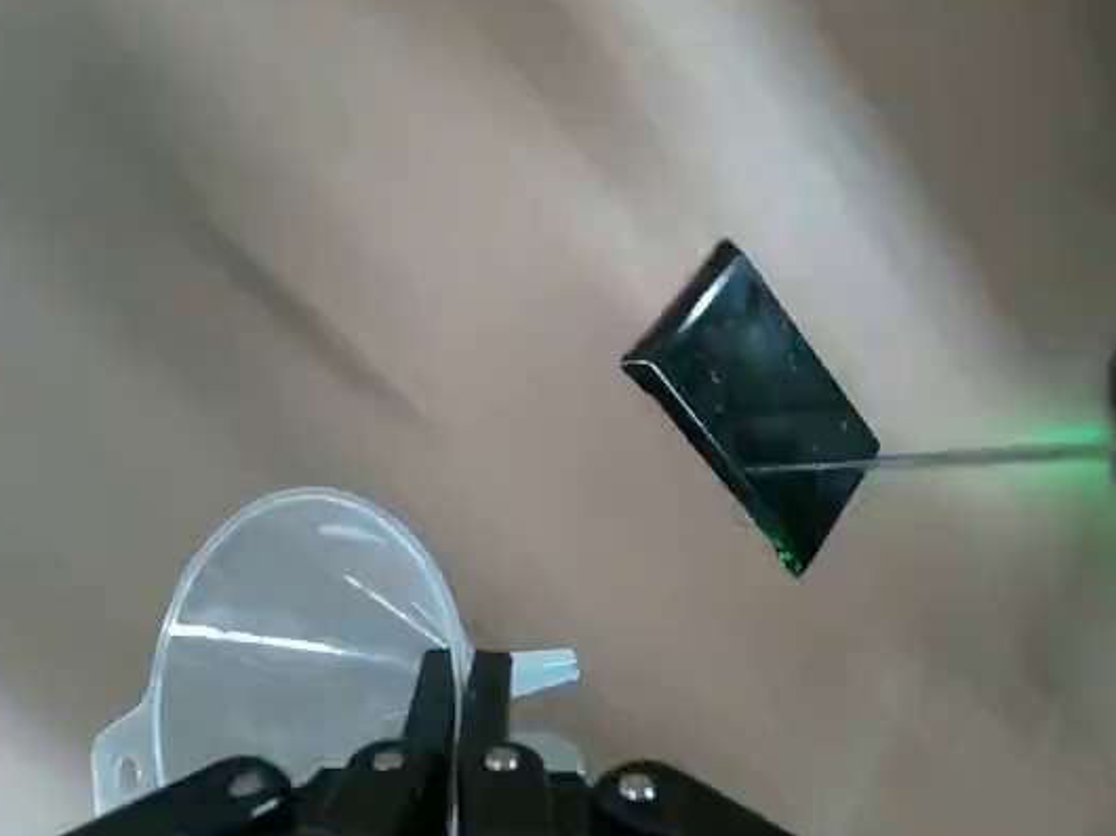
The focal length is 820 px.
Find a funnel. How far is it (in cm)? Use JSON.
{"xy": [306, 615], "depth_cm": 20.6}
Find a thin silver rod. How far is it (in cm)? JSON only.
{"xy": [938, 458], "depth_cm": 67.7}
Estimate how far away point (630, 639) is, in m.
0.52
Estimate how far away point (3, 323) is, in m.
0.37
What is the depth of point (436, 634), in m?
0.22
